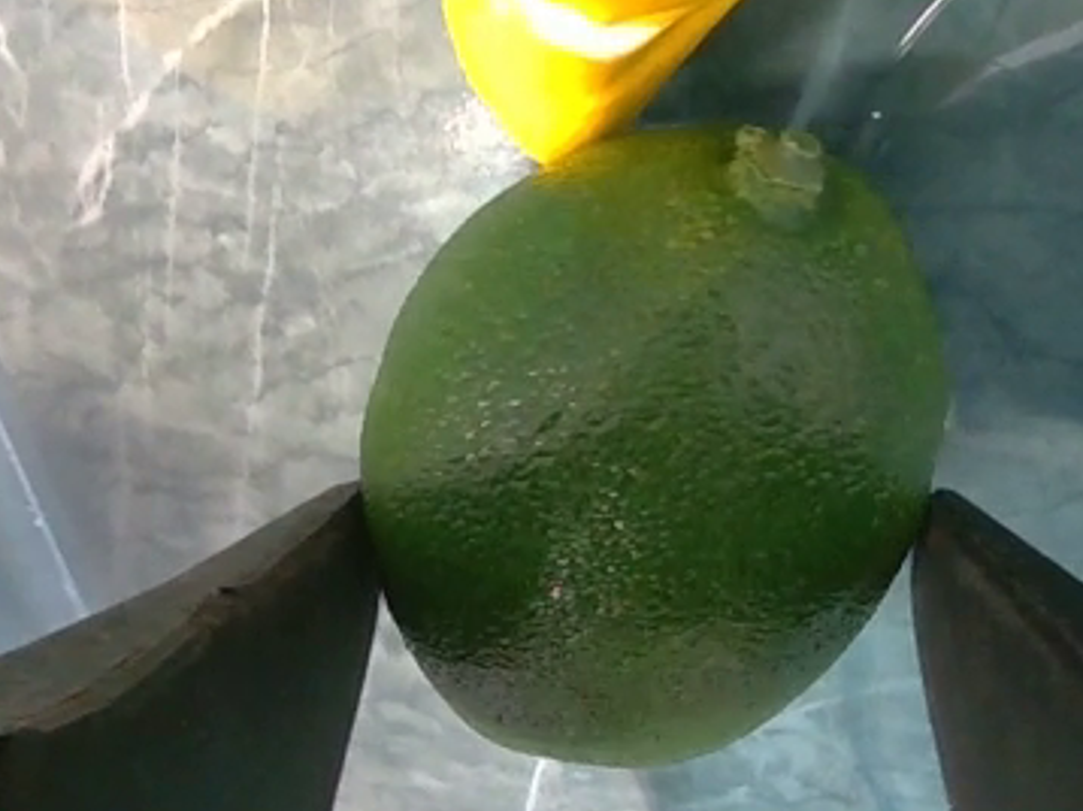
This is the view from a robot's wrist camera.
The span of the green fruit from edge to edge is 6.5cm.
Measured from the camera, the green fruit is 11.5cm away.
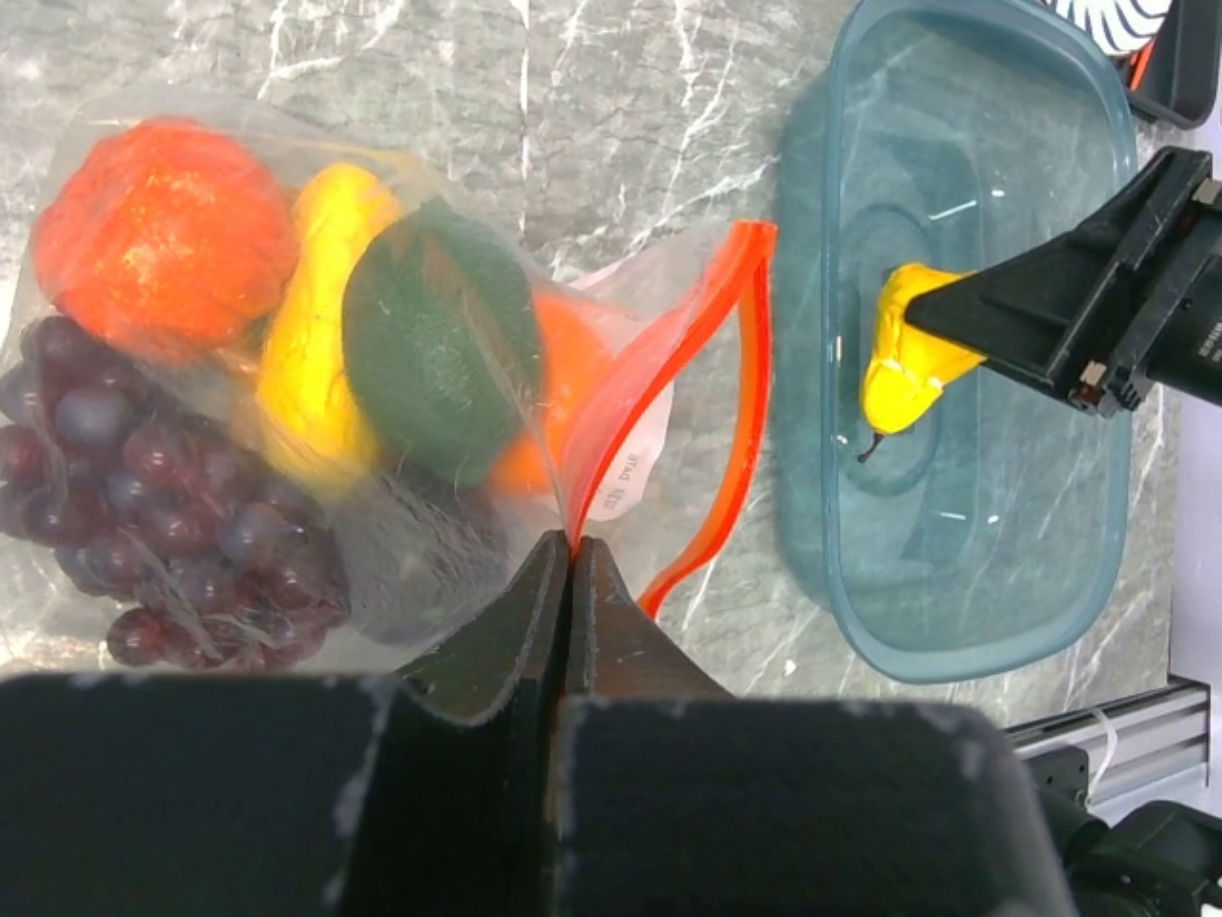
The span of the dark rounded fruit located at (96, 419) from edge to edge is 2.3cm.
Measured from the camera, the dark rounded fruit located at (96, 419) is 23.3cm away.
